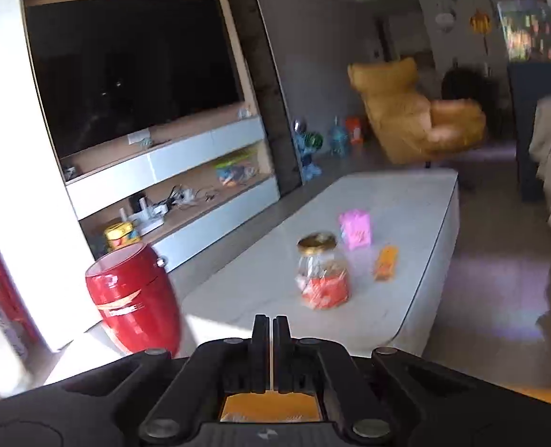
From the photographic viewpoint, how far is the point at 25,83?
139.0 centimetres

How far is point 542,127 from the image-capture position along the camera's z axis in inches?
58.34

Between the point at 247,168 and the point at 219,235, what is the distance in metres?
0.704

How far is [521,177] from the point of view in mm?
1812

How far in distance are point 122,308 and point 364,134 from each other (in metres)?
4.376

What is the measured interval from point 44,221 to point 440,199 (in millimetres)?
1810

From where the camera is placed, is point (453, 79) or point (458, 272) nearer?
point (458, 272)

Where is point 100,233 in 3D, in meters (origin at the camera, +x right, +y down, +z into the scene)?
(-1.070, 0.051, 1.996)

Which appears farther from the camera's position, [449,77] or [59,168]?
[449,77]

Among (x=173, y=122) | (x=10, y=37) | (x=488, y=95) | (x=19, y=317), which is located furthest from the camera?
(x=488, y=95)

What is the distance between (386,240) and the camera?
3.285ft

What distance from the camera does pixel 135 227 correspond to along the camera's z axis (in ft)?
7.156

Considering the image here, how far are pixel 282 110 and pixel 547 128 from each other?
224.2cm

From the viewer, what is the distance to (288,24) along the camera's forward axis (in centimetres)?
339.4

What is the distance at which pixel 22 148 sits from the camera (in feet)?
4.659

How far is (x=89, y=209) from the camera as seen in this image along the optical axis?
5.934 ft

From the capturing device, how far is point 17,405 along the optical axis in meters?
0.048

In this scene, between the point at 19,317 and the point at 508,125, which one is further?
the point at 508,125

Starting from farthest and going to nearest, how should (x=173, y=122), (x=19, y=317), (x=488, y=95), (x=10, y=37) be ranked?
(x=488, y=95), (x=173, y=122), (x=19, y=317), (x=10, y=37)

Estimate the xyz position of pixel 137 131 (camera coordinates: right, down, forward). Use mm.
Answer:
(-867, -586, 2077)

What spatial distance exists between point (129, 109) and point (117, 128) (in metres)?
0.153

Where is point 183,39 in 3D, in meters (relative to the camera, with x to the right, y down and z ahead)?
(-0.656, -1.340, 2.273)

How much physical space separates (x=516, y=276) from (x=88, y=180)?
2175 millimetres
